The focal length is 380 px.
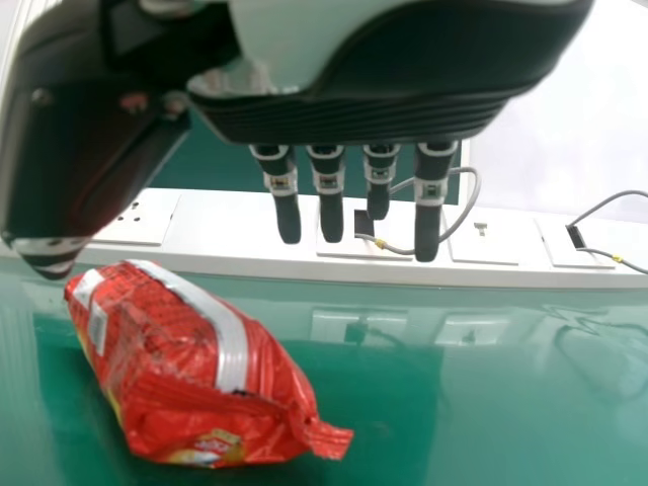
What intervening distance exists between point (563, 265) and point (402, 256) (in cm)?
21.9

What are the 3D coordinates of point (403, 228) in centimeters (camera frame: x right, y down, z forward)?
(6.6, -1.7, 42.9)

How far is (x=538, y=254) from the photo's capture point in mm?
445

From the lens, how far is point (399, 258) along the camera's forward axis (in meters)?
0.399

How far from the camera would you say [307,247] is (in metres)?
0.400

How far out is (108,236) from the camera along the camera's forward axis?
375mm

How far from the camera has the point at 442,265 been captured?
16.06 inches

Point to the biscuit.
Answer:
[183, 354]

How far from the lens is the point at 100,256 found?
1.184 ft

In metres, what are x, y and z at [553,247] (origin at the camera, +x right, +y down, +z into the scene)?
(0.272, 0.005, 0.459)

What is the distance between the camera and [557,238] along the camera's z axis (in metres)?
0.473

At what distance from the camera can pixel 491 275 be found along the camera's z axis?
1.372ft
